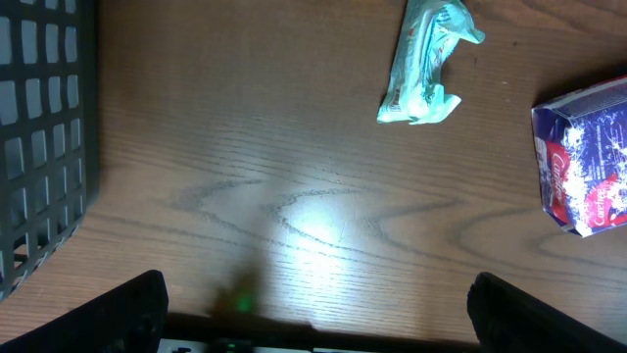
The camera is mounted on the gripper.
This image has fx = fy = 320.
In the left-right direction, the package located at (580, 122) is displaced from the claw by 23 cm to the right.
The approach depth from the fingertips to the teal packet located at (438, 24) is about 20 cm.
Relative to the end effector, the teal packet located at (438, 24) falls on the right.
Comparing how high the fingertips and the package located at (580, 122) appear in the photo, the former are lower.
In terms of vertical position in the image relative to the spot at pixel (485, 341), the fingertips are further up.
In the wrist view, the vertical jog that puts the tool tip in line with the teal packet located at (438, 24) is 7 cm up.
